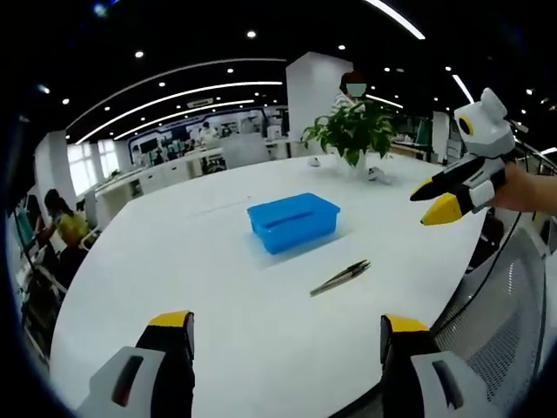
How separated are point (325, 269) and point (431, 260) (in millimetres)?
219

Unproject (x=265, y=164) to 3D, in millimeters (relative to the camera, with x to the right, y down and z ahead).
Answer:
(-138, -375, 1079)

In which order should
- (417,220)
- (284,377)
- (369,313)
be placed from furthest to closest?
(417,220) → (369,313) → (284,377)

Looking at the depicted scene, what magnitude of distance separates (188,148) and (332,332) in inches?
209.82

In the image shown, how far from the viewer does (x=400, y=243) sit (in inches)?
13.21

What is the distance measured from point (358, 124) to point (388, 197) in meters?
0.296

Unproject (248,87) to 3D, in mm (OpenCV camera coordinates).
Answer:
(-1071, -3699, 3827)

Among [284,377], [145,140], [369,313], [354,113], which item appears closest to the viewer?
[284,377]

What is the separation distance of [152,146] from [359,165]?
530.5cm

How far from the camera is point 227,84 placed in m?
3.282

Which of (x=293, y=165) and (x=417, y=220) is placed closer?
(x=417, y=220)

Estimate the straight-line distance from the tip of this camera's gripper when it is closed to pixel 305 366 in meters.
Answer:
0.110

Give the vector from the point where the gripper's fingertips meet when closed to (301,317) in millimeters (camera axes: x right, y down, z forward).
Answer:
(14, 64, 106)

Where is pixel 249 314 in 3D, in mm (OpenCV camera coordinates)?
(-54, 123, 228)

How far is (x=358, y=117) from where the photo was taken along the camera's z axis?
60.6cm

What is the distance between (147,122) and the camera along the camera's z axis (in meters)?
3.517

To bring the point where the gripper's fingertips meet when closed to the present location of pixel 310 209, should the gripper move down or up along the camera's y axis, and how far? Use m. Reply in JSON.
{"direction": "up", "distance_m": 0.099}

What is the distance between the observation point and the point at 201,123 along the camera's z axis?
4129mm

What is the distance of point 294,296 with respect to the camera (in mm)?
253

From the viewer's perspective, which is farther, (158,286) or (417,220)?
(417,220)

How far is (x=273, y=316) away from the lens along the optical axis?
22.5cm

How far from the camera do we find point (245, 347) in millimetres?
185

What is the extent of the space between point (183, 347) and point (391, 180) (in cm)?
84.7

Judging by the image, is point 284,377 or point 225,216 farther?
point 225,216

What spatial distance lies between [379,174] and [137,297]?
87.5 centimetres

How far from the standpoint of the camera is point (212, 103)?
13.028ft

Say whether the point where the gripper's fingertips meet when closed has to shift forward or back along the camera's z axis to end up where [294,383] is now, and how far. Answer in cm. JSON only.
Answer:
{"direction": "forward", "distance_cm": 2.7}
